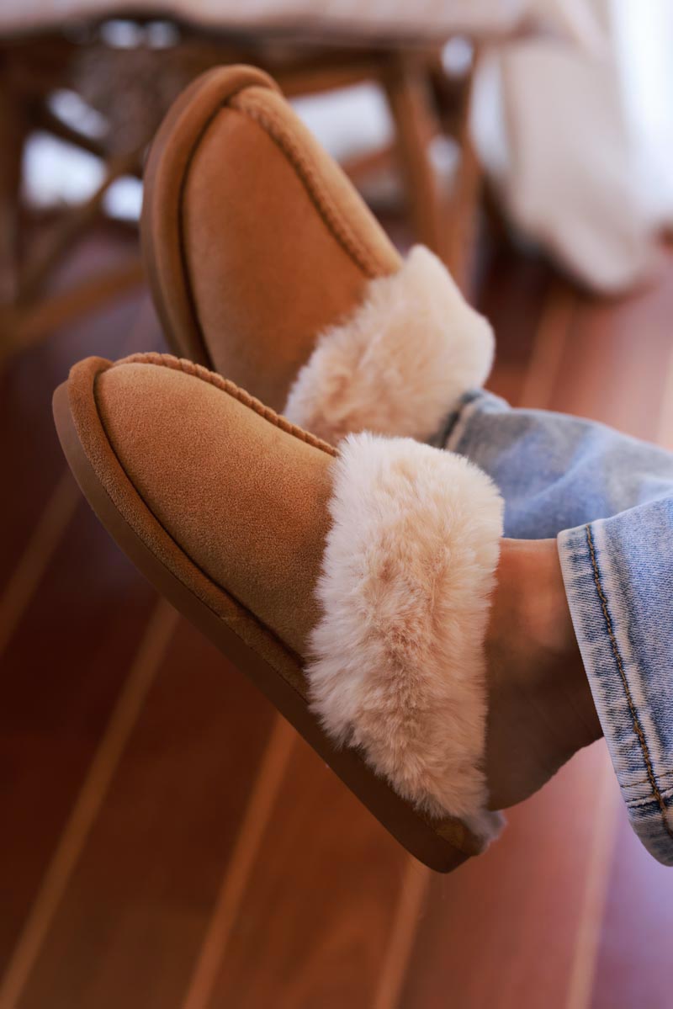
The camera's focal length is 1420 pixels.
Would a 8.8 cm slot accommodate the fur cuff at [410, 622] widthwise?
yes
